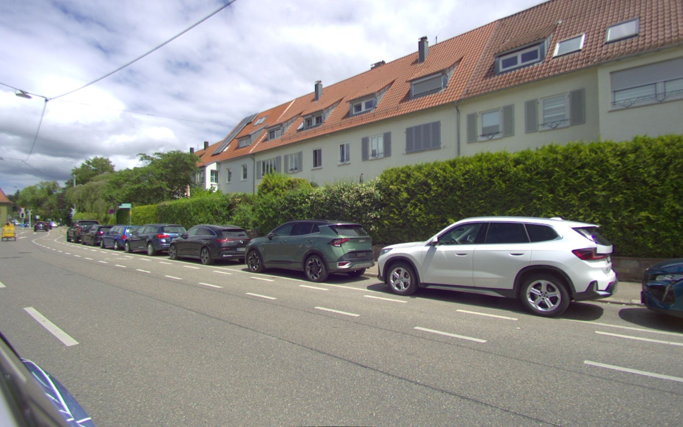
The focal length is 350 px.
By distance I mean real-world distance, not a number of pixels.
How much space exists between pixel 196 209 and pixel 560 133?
20128 mm

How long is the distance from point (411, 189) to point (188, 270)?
7.63 meters

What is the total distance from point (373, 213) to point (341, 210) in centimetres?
141

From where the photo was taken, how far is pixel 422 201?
1156cm

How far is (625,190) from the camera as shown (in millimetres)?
8255

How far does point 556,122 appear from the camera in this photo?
16.1 meters

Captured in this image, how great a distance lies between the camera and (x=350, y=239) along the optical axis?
29.7 ft

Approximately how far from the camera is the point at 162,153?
32.8 m

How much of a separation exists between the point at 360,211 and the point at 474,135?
9386 millimetres

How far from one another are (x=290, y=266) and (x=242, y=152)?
87.0 feet

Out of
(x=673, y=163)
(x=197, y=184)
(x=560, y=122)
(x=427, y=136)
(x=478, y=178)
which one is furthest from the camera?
(x=197, y=184)

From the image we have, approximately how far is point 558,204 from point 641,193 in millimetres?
1628

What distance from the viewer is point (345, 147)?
25078mm

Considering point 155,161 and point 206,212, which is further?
point 155,161

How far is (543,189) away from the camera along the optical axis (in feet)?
30.2

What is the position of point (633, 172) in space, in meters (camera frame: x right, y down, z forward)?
(6.79, -0.88, 8.12)

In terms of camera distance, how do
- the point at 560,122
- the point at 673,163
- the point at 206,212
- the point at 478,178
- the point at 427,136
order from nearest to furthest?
the point at 673,163 → the point at 478,178 → the point at 560,122 → the point at 427,136 → the point at 206,212

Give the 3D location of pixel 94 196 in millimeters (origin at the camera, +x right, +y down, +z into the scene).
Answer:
(-26235, -1620, 38494)

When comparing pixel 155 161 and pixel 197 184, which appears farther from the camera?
pixel 197 184

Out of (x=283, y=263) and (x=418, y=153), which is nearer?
(x=283, y=263)

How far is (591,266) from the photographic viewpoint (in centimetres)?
547

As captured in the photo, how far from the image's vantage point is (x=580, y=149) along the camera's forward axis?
348 inches

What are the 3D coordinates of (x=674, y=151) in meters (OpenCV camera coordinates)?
(7.36, -1.30, 7.73)
